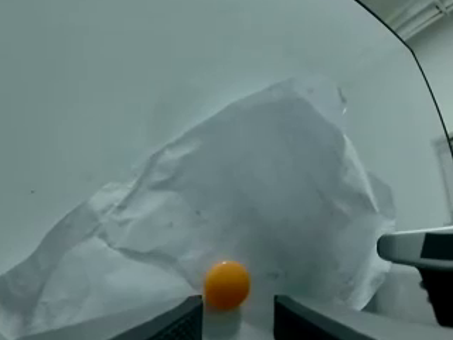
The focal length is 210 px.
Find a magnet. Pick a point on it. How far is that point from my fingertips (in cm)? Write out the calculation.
Where the fingertips would meet: at (254, 291), depth ≈ 11.0 cm
Magnet: at (227, 285), depth ≈ 12.3 cm
Ahead = object depth − fingertip depth = 12.3 − 11.0 = 1.3 cm
Right of the fingertips ≈ -1.5 cm
Down from the fingertips ≈ 0.3 cm
Distance = √(ahead² + right² + down²) = √(1.3² + (-1.5)² + 0.3²) = 2.0 cm
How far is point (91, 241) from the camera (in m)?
0.102
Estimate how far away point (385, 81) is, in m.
0.321
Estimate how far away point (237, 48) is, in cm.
17.7
